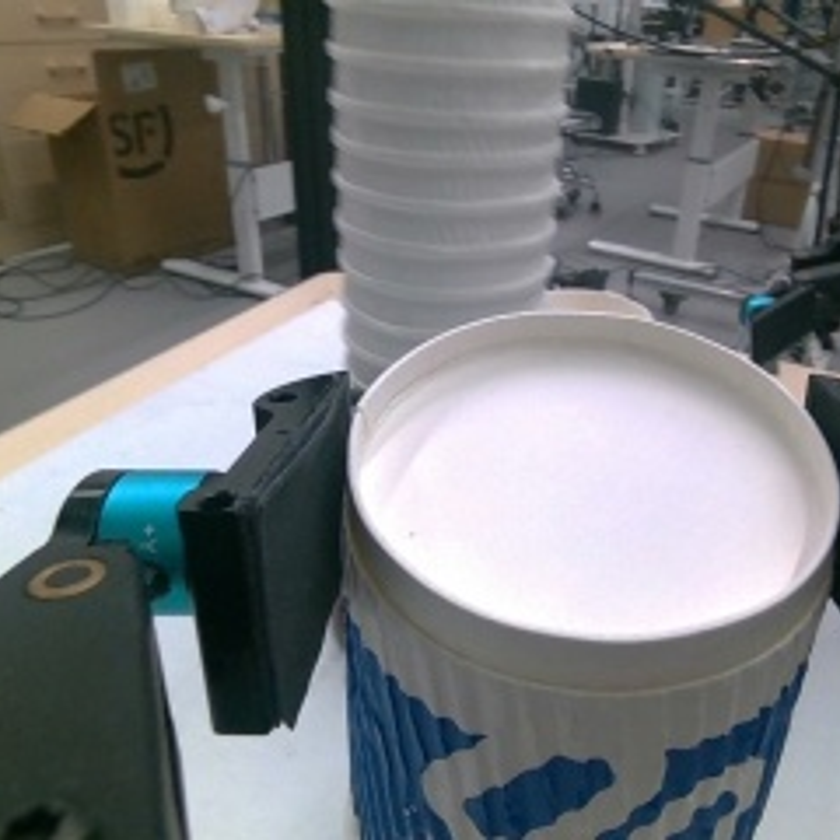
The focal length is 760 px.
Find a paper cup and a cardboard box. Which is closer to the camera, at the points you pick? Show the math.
Paper cup: pixel (593, 477), depth ≈ 9.4 cm
Cardboard box: pixel (134, 134), depth ≈ 230.7 cm
Depths: 9.4 < 230.7
Closer to the camera: paper cup
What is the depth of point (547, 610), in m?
0.077
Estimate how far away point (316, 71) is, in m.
1.343
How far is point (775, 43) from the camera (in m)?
1.487
